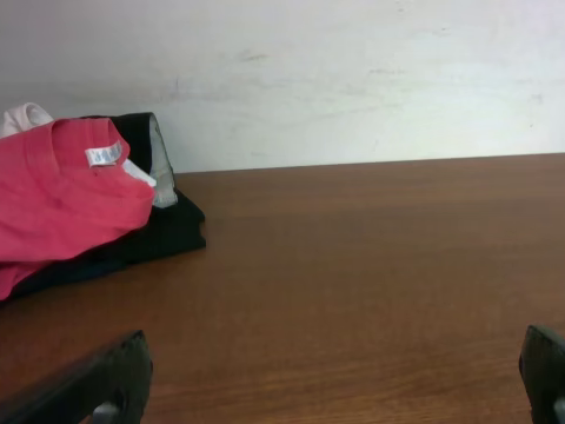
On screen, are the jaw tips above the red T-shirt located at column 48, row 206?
No.
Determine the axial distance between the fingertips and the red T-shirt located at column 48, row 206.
About 23.9 cm.
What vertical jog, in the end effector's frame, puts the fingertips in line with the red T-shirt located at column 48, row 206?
7.3 cm down.
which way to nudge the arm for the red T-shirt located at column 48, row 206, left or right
Left.
